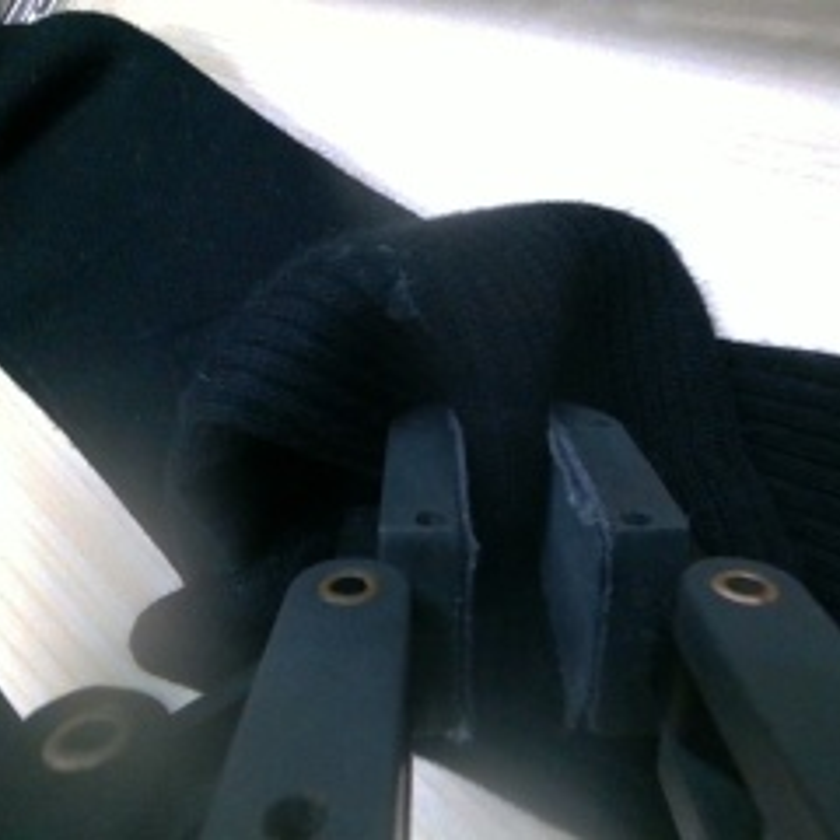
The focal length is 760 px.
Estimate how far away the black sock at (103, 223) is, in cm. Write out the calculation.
Physical size ≈ 8.4 cm
Opposite edges: (1, 358), (211, 83)
Apparent size = sqrt((211 - 1)^2 + (358 - 83)^2) = 346 px
Distance = focal length * physical size / apparent size = 760 * 8.4 / 346 = 18.5 cm
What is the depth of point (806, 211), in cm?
11.3
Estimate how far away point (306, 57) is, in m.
0.17
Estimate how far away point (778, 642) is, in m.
0.06
